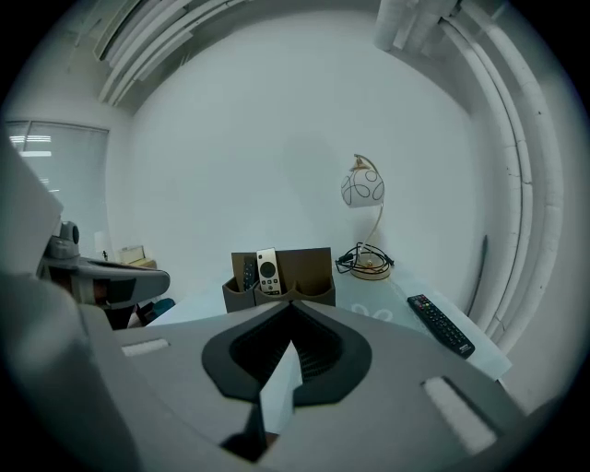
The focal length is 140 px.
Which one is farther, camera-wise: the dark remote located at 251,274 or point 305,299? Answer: dark remote located at 251,274
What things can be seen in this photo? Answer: There are remote controls, a brown organizer, a table lamp, a coiled black cable, a pale table and some white pipes along the wall.
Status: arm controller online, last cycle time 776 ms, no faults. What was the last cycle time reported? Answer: 776 ms
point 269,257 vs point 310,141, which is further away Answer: point 310,141
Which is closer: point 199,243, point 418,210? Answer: point 418,210
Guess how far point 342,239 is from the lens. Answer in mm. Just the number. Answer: 635
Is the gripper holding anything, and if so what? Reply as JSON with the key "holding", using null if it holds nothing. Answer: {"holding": null}
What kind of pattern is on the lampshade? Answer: The lampshade has dark, curling loop-shaped lines on a white background.
